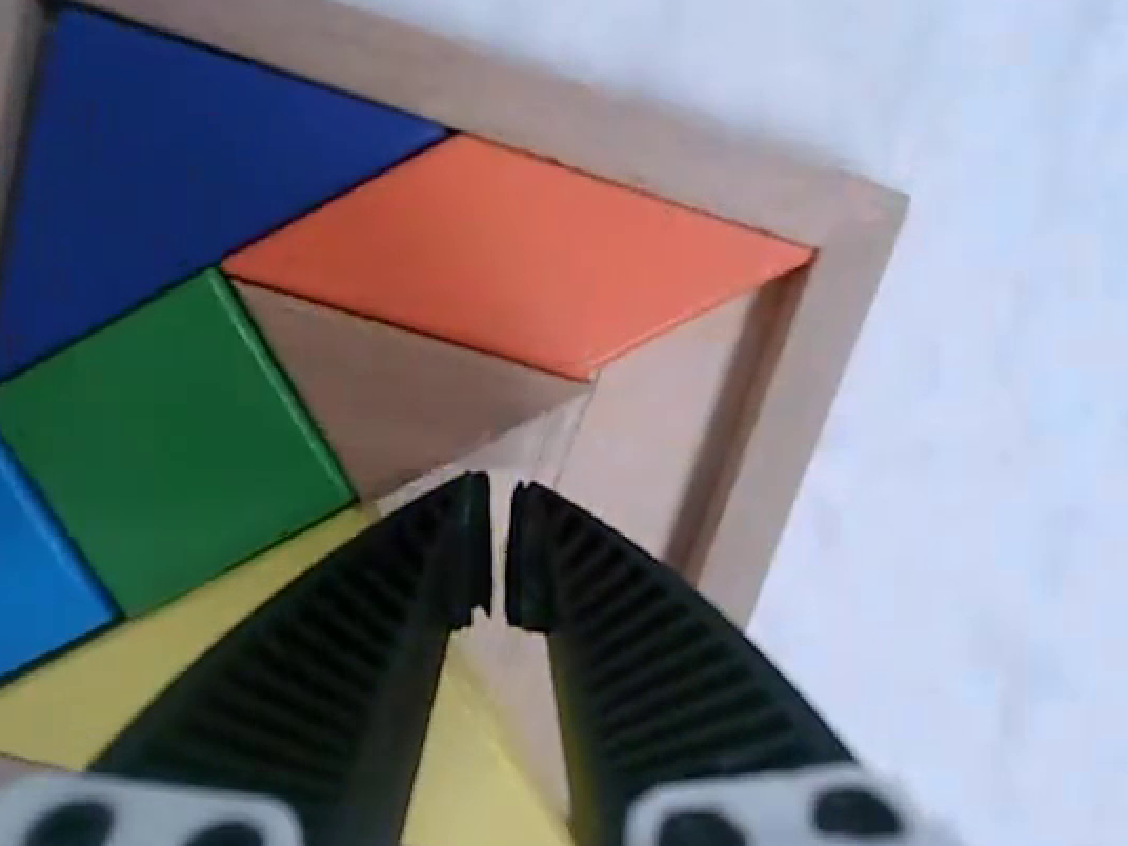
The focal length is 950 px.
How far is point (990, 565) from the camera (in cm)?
14.6
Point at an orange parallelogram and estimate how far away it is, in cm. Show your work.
Pixel: (516, 253)
Opposite edges: (488, 353), (546, 162)
Span in the image = √((546 − 488)² + (353 − 162)²) = 200 px
Real span ≈ 2.6 cm
Depth = focal length × real span ÷ span in the image = 950 × 2.6 ÷ 200 = 12.3 cm
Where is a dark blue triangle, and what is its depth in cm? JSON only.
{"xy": [167, 150], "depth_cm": 12.1}
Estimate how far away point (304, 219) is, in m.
0.123
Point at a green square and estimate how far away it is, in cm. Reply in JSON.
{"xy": [167, 436], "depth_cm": 12.9}
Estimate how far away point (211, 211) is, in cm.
12.3
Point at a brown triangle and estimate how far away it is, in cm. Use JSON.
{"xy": [411, 392], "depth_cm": 12.9}
